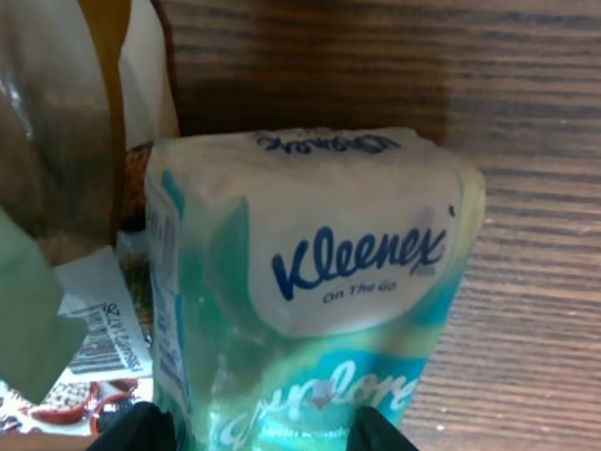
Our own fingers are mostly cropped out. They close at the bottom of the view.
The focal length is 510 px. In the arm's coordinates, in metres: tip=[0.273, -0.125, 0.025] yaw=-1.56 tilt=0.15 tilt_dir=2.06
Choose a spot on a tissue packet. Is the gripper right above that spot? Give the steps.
Tissue packet: at (312, 222)
Where the gripper would land: (249, 430)
Gap right in the image ≈ 0.009 m
Gap up in the image ≈ 0.047 m
Image right, in the arm's axes = (cos(yaw), sin(yaw)) = (cos(-1.56), sin(-1.56)) = (0.011, -1.000)
Image up, in the arm's axes = (-sin(yaw), cos(yaw)) = (1.000, 0.011)
Move = gap right × image right + gap up × image up = 0.009 × (0.011, -1.000) + 0.047 × (1.000, 0.011) = (0.047, -0.008) m
New position = tip + move = (0.273, -0.125) + (0.047, -0.008) = (0.320, -0.133) m
Distance to move = √(0.047² + (-0.008)²) = 0.048 m
Lined up (within 0.02 m)? 0.048 ≥ 0.02, so no
